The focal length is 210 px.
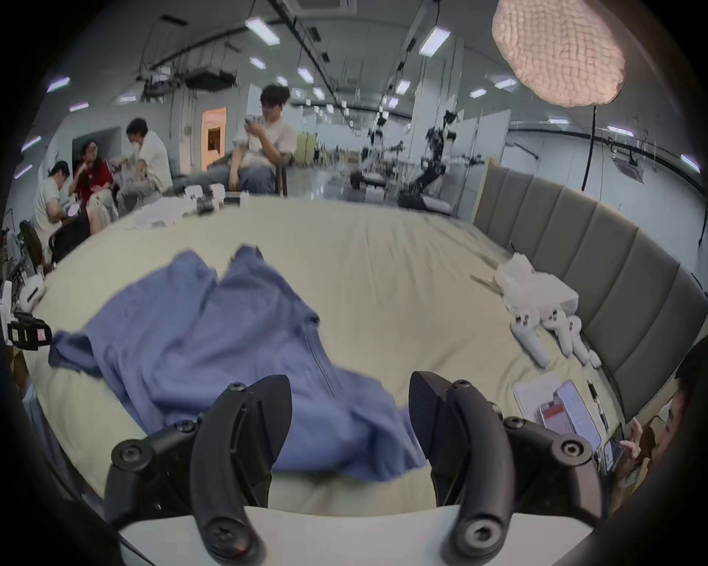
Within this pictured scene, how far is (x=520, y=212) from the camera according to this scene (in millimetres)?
631

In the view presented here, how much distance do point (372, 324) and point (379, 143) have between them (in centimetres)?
403.0

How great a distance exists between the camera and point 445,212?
2.38m

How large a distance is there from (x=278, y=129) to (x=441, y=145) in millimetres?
1835

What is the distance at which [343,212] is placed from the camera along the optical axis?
805mm

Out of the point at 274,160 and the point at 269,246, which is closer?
the point at 269,246

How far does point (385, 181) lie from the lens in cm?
368.7

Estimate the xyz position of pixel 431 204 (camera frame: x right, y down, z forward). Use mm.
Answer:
(951, -969, 2347)

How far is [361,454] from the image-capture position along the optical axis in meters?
0.16

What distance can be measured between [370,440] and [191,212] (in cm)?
98.8

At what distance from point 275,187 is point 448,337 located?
1.39 m

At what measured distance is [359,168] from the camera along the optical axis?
373.3 cm

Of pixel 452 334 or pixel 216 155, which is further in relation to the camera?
pixel 216 155

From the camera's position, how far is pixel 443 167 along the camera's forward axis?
220.6 centimetres

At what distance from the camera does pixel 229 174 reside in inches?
44.88

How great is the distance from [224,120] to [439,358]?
8.22m

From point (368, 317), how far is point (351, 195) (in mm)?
3522

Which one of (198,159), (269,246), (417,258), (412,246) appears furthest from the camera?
(198,159)

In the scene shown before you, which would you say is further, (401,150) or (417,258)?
(401,150)

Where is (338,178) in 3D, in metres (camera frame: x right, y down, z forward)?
(-0.392, -2.628, 4.795)

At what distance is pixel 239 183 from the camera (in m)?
1.14

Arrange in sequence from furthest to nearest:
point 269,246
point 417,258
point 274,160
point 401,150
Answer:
point 401,150
point 274,160
point 417,258
point 269,246

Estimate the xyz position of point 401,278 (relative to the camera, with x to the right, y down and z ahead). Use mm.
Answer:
(104, -12, 457)
